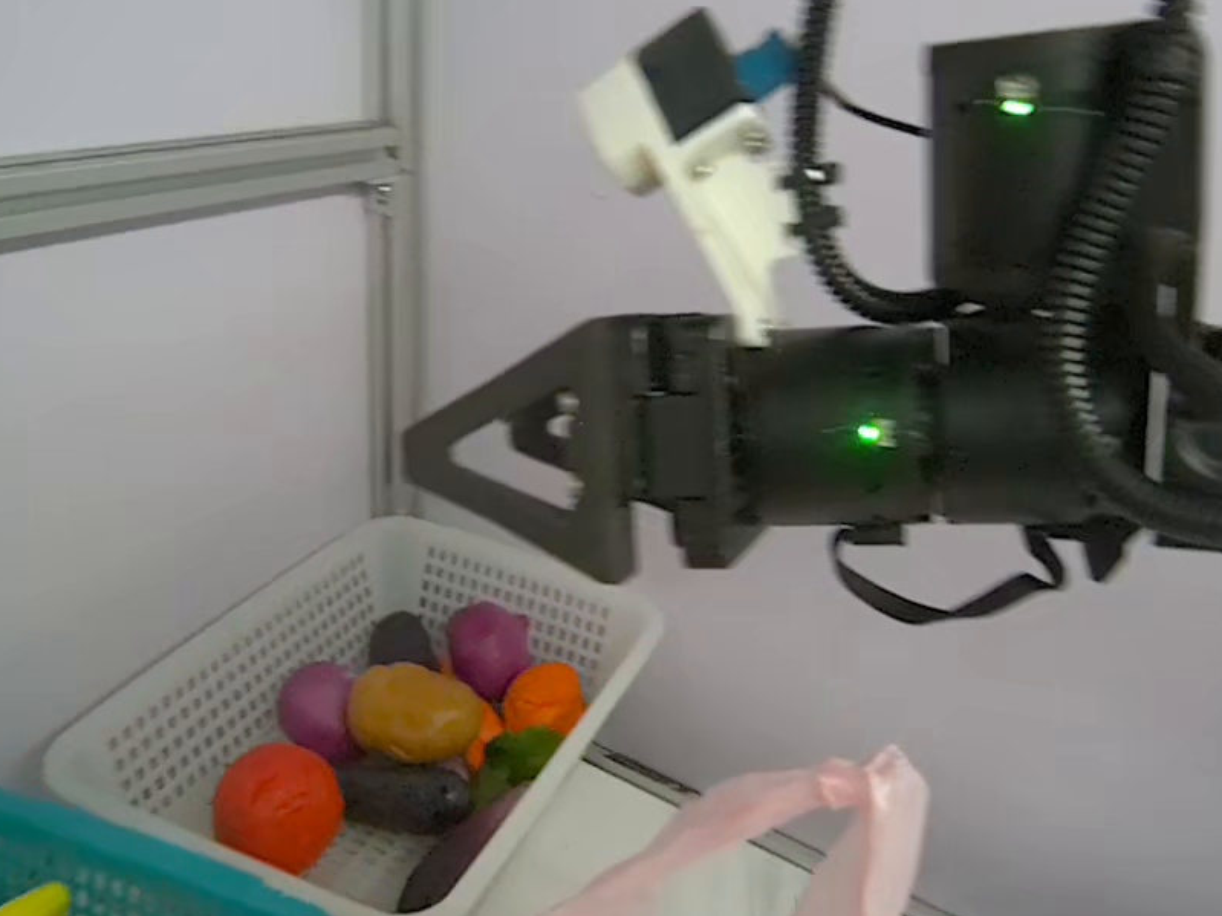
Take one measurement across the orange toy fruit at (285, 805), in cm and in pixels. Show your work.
Physical size ≈ 7.5 cm
Edges: (222, 778), (339, 829)
Size in the image = √((339 − 222)² + (829 − 778)²) = 128 px
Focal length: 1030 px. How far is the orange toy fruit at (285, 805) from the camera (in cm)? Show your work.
Depth = focal length × physical size / size in the image = 1030 × 7.5 / 128 = 60.4 cm
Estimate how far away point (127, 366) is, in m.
0.62
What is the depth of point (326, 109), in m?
0.70
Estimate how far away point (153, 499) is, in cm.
66.2
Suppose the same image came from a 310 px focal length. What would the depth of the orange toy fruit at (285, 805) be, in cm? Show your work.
Depth = focal length × physical size / size in the image = 310 × 7.5 / 128 = 18.2 cm
